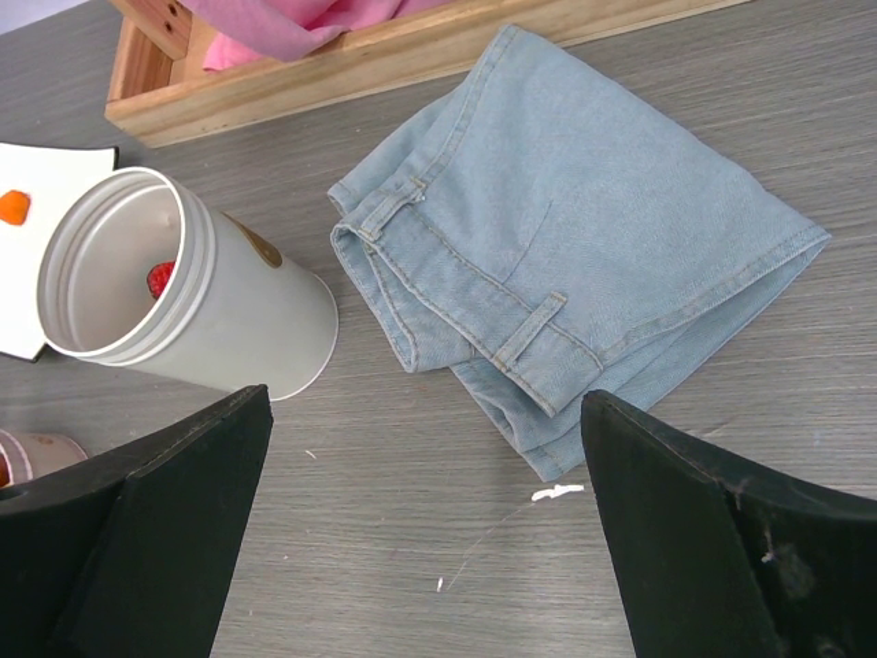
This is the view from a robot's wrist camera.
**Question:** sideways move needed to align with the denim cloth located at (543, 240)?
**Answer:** 0.074 m to the right

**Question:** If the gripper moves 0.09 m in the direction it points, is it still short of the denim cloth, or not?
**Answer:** yes

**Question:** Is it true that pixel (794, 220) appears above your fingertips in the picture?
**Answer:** yes

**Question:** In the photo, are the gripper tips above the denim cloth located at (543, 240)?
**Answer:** no

